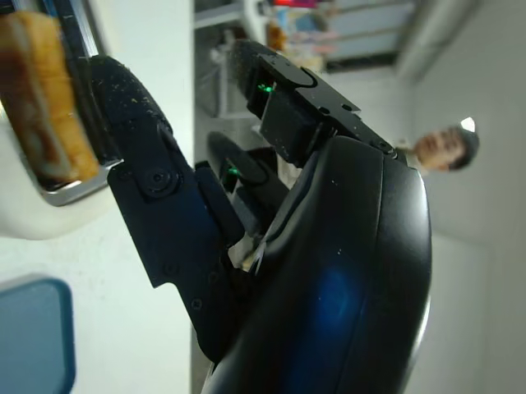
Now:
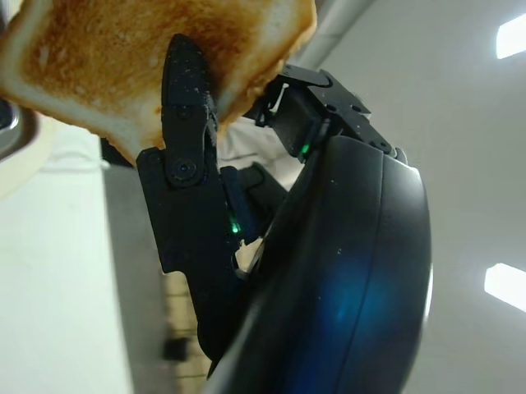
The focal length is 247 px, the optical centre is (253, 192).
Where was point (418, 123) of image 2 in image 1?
out of view
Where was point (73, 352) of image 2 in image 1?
[152, 338]
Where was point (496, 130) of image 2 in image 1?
out of view
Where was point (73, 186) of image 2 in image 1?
hidden
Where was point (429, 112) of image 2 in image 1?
out of view
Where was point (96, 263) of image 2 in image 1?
hidden
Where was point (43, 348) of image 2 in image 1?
[131, 328]
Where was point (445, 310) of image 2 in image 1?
out of view
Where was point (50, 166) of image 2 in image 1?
hidden
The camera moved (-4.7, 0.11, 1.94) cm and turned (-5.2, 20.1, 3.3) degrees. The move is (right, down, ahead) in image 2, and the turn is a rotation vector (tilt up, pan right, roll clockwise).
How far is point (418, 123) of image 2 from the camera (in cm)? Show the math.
Same point in image 1: out of view, so can't triangulate
Depth ≈ 263.3 cm
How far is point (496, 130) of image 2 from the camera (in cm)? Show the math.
Same point in image 1: out of view, so can't triangulate
Depth ≈ 192.8 cm
